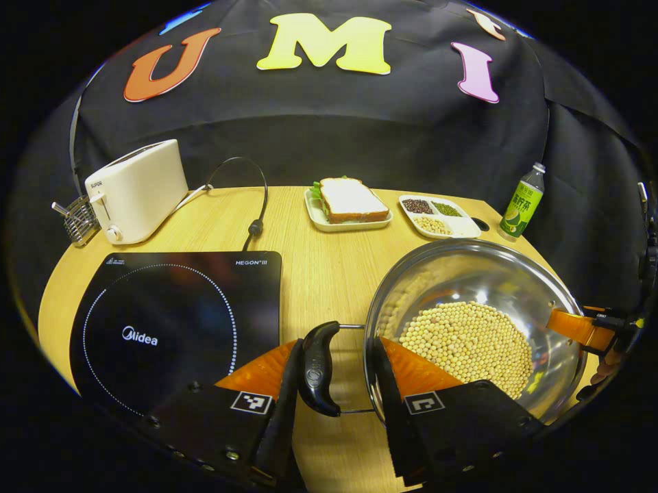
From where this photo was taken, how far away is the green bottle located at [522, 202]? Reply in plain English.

Around 29.9 centimetres.

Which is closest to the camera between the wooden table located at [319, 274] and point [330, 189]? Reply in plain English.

The closer one is the wooden table located at [319, 274].

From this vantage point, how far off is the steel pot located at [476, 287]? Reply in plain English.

21.1 centimetres.

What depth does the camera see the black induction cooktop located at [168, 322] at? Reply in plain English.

I'd estimate 14.4 centimetres.

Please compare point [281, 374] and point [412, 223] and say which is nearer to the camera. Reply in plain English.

Going with point [281, 374].

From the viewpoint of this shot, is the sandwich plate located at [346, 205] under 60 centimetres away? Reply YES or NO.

YES

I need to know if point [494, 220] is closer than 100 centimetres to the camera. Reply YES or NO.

YES

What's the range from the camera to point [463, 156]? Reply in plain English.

About 51.3 centimetres from the camera.

